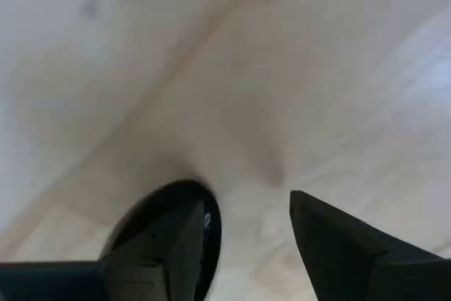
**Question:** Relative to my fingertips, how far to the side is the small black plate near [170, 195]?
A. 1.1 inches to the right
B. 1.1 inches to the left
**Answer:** B.

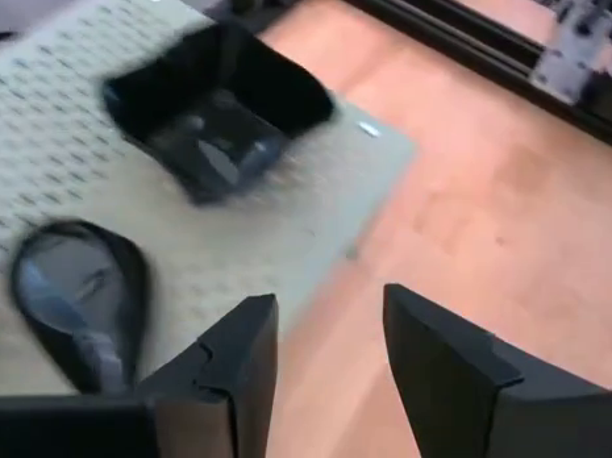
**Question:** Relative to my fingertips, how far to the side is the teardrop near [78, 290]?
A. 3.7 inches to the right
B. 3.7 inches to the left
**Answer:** B.

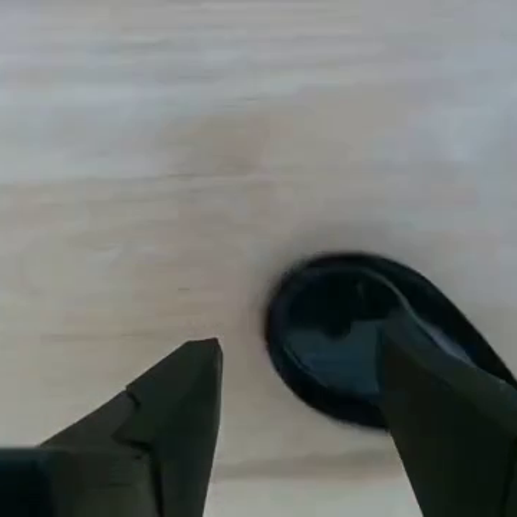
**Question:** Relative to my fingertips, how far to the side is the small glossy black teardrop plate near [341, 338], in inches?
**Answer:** 0.7 inches to the right

